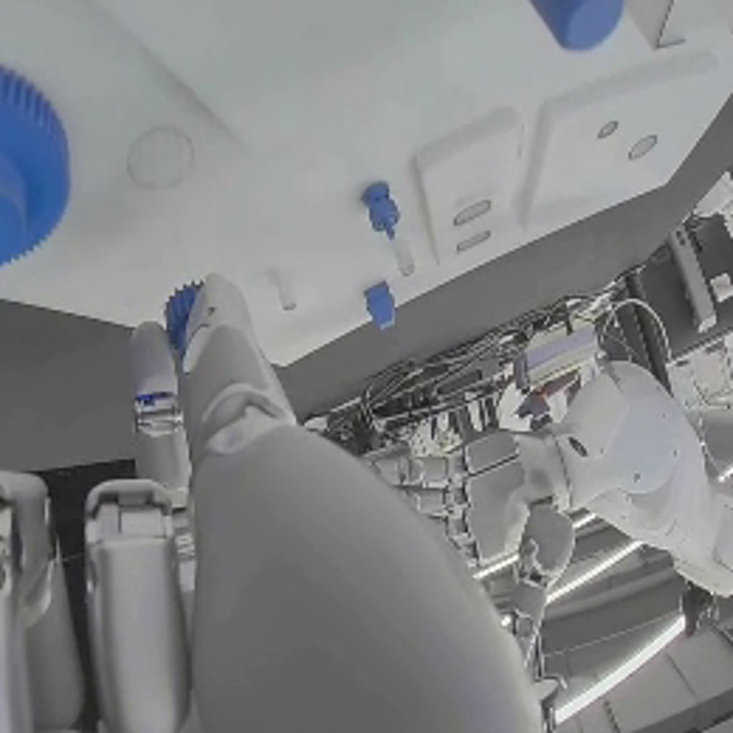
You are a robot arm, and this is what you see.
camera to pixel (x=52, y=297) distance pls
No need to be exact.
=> 13 centimetres
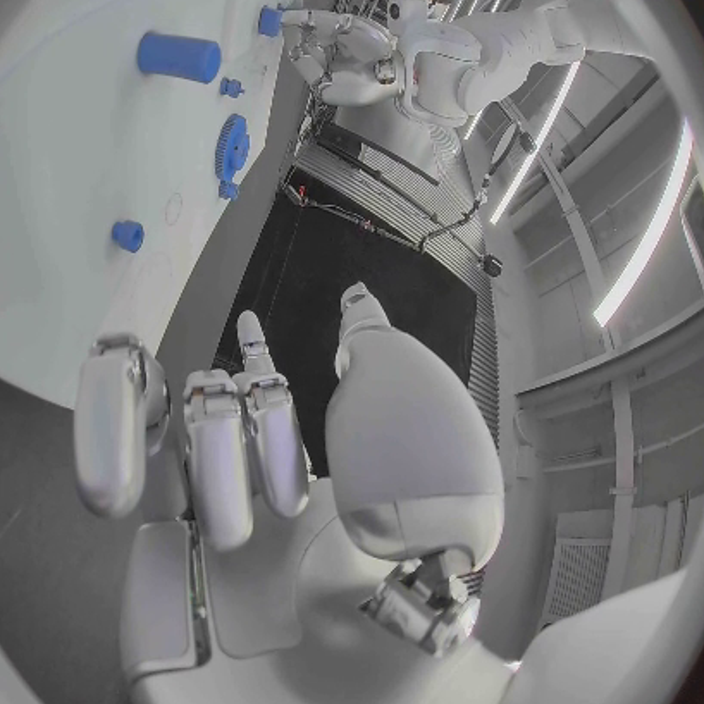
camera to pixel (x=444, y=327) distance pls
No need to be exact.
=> 129 centimetres
